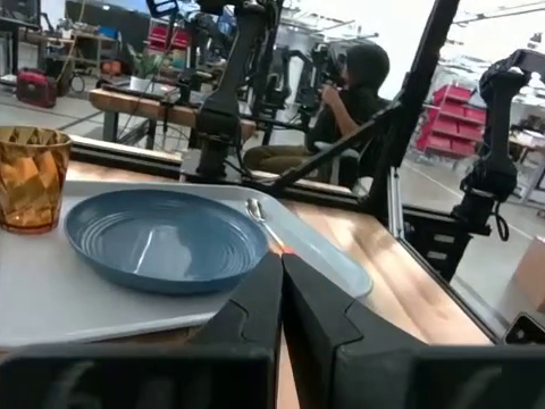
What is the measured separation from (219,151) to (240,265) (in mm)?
333

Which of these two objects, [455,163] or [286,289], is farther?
[455,163]

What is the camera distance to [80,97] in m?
5.21

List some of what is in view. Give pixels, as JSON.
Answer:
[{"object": "person", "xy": [344, 96]}]

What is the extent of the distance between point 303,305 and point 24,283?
1.210ft

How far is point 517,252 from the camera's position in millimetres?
3643

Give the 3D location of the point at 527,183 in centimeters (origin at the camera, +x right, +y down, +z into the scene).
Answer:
(370.3, -30.5, 554.7)

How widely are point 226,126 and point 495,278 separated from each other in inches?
117.35

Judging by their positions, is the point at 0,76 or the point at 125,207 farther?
the point at 0,76

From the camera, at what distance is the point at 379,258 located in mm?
611

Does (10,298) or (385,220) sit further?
(385,220)

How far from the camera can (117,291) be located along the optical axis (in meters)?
0.37

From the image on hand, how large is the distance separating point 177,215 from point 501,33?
5421 millimetres

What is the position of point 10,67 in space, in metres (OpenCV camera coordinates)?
(-3.549, -1.857, 4.742)

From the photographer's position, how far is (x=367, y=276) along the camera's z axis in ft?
1.60

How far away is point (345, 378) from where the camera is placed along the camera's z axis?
2.23 inches

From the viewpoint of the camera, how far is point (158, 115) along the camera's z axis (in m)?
1.70

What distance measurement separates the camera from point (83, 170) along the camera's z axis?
0.67 meters
